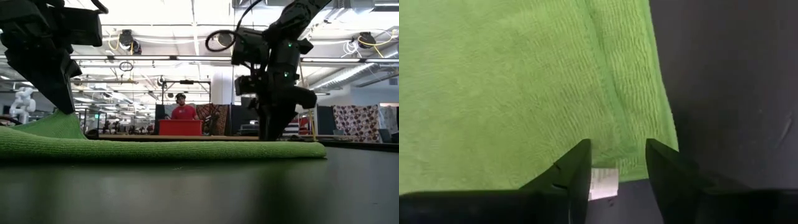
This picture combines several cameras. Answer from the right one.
Query: In the wrist camera, up or down from the end effector centerline, how far is the white label at (603, 181)? Tell me briefly.
Result: A correction of 2.5 cm down.
Query: For the white label at (603, 181), what's the left/right correction for the gripper? Tell me briefly.
Result: Just about 0.7 cm to the left.
